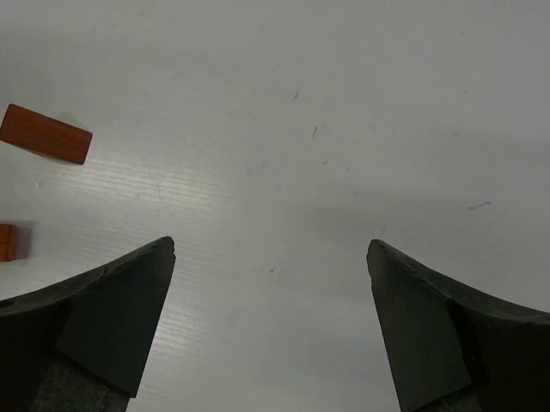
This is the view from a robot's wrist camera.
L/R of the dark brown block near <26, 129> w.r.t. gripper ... left
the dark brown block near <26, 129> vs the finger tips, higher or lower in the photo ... higher
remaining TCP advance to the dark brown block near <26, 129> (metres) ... 0.128
